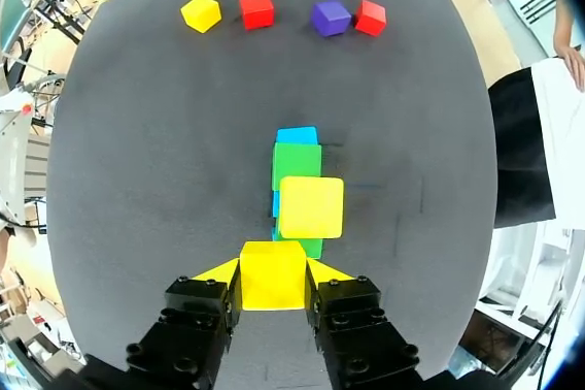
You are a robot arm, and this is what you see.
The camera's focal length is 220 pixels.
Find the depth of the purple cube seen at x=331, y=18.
approx. 16.8 centimetres
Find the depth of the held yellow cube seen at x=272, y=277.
approx. 9.2 centimetres
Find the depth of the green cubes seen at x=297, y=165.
approx. 13.1 centimetres
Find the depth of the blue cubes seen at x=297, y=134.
approx. 16.2 centimetres
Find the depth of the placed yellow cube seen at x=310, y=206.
approx. 10.4 centimetres
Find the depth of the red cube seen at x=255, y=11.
approx. 16.8 centimetres
